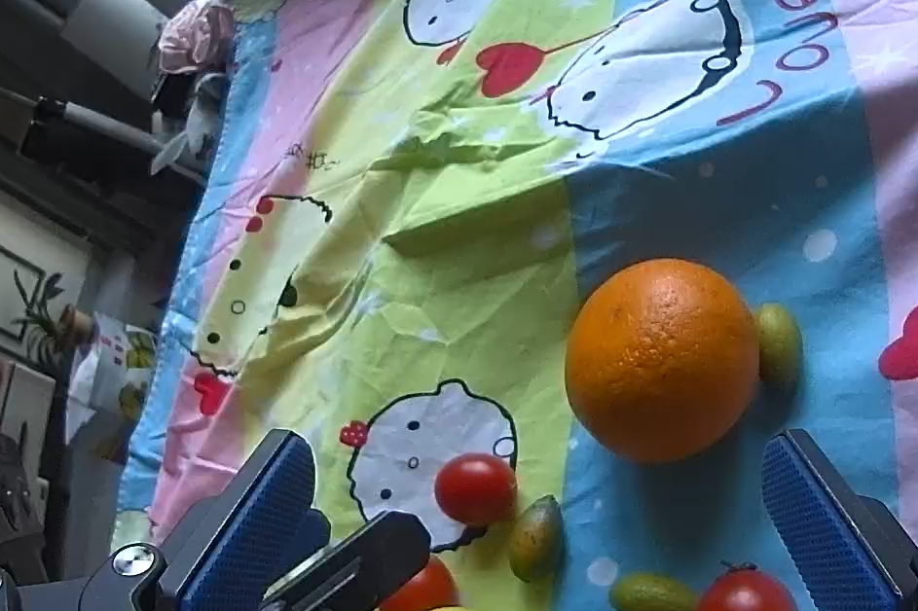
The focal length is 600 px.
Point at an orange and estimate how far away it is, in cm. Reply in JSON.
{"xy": [661, 342], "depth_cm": 16.1}
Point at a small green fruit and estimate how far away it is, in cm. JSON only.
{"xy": [536, 531], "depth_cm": 19.2}
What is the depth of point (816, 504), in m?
0.087
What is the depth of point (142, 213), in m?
1.492
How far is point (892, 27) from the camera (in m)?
0.198
